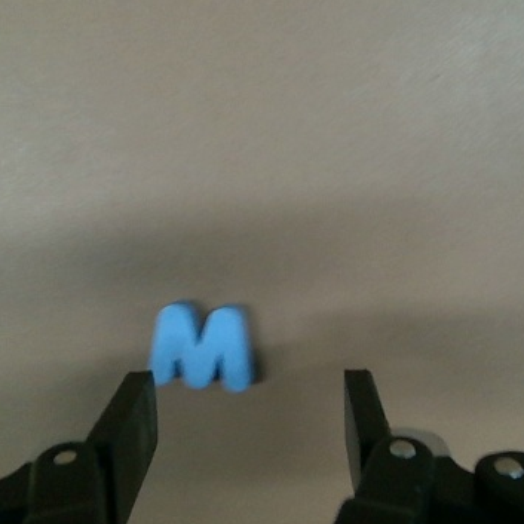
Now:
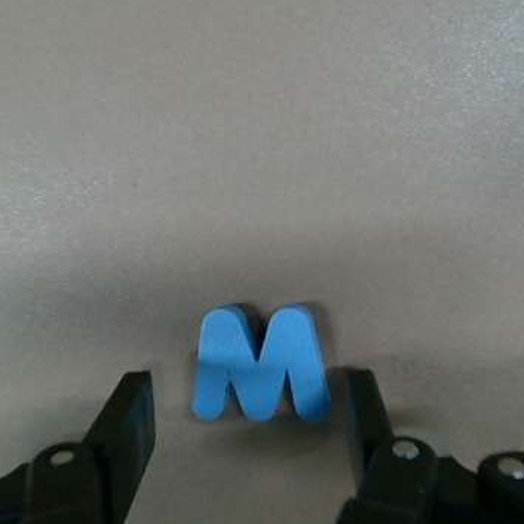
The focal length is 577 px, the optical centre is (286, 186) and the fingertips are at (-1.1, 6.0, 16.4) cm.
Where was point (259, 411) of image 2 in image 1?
[196, 382]
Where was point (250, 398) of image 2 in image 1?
[191, 371]
